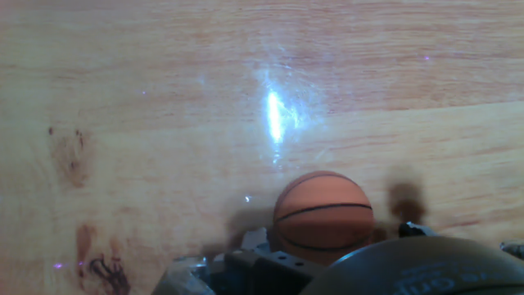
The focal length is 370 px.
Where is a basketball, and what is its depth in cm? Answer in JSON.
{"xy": [322, 215], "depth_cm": 20.7}
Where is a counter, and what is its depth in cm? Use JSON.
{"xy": [164, 97], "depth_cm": 26.8}
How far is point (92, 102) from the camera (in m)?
0.27
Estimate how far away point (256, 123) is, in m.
0.27
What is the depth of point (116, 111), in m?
0.27
